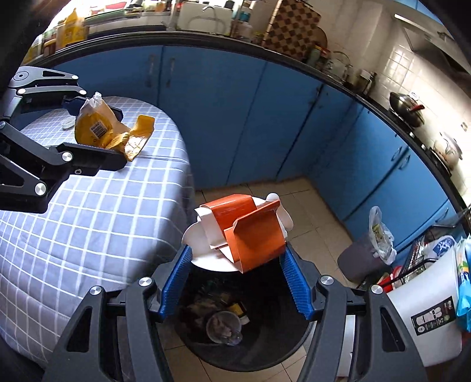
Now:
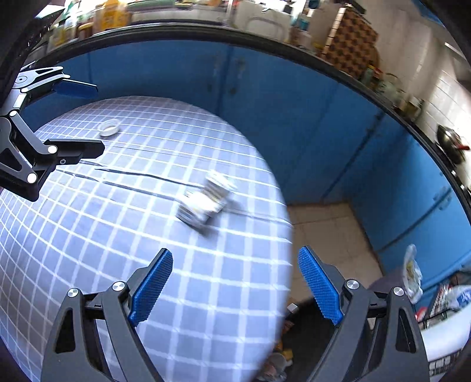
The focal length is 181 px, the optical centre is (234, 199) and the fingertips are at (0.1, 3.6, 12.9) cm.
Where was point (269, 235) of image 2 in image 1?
[165, 167]
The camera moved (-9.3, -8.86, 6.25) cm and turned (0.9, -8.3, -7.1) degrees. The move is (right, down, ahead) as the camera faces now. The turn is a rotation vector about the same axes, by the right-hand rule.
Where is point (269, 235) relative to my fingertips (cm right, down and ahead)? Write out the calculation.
In image 1: (165, 167)
Lens distortion: too large to triangulate
Estimated depth ≈ 18.6 cm
Right of the camera = (x - centre x) × depth / focal length = (269 - 234) × 18.6 / 181 = 3.6 cm
Down from the camera = (y - centre y) × depth / focal length = (235 - 199) × 18.6 / 181 = 3.7 cm
Offset = (right, down, depth) - fingertips = (3.6, 3.7, 18.6) - (0.1, 3.6, 12.9) = (3.5, 0.1, 5.7) cm
Between the fingers? no
